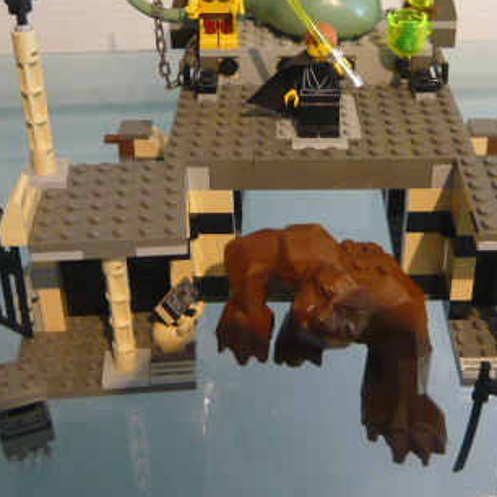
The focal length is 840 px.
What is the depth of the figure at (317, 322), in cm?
28.5
